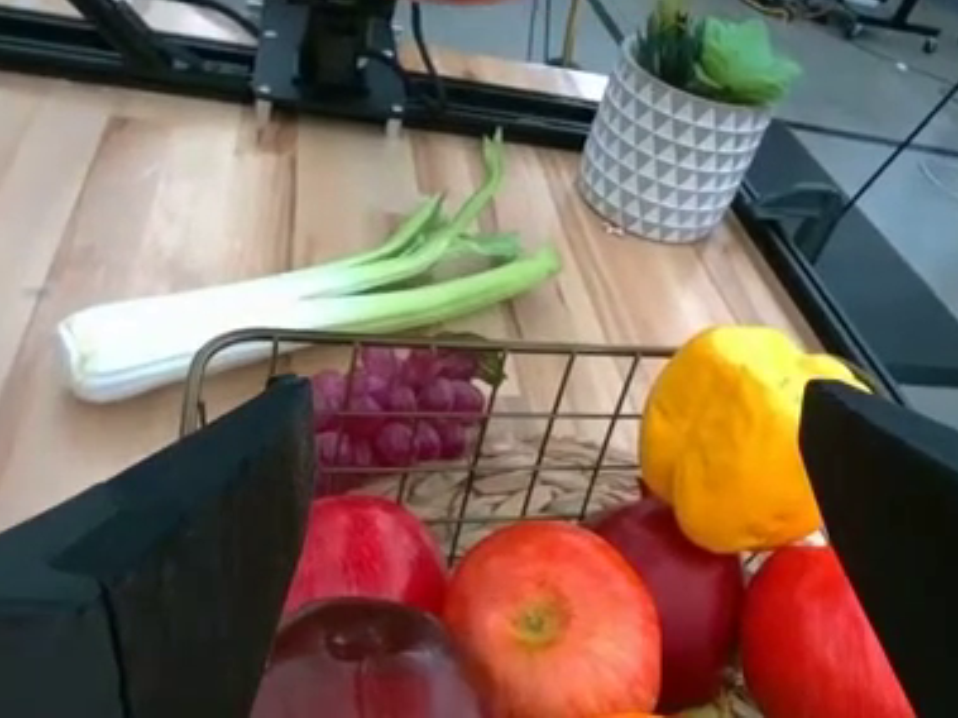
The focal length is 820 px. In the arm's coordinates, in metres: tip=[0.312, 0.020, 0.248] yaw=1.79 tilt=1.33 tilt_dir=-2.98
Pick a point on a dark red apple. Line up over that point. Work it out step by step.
Dark red apple: at (367, 663)
Spot straight below the gripper: below the image
Error right in the image ≈ -0.013 m
Error up in the image ≈ 0.030 m
Image right, in the arm's axes = (cos(yaw), sin(yaw)) = (cos(1.79), sin(1.79)) = (-0.217, 0.976)
Image up, in the arm's axes = (-sin(yaw), cos(yaw)) = (-0.976, -0.217)
Move = error right · image right + error up · image up = -0.013 · (-0.217, 0.976) + 0.030 · (-0.976, -0.217) = (-0.026, -0.019) m
Target = tip + move = (0.312, 0.020) + (-0.026, -0.019) = (0.286, 0.001) m
Length of the move = √((-0.026)² + (-0.019)²) = 0.032 m
Lined up to begin with (within 0.02 m)? 0.032 ≥ 0.02, so no
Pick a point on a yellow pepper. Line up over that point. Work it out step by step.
Yellow pepper: at (721, 463)
Spot straight below the gripper: below the image
Error right in the image ≈ 0.104 m
Error up in the image ≈ 0.123 m
Image right, in the arm's axes = (cos(yaw), sin(yaw)) = (cos(1.79), sin(1.79)) = (-0.217, 0.976)
Image up, in the arm's axes = (-sin(yaw), cos(yaw)) = (-0.976, -0.217)
Move = error right · image right + error up · image up = 0.104 · (-0.217, 0.976) + 0.123 · (-0.976, -0.217) = (-0.143, 0.075) m
Target = tip + move = (0.312, 0.020) + (-0.143, 0.075) = (0.169, 0.095) m
Length of the move = √((-0.143)² + 0.075²) = 0.161 m
Lined up to begin with (within 0.02 m)? 0.161 ≥ 0.02, so no
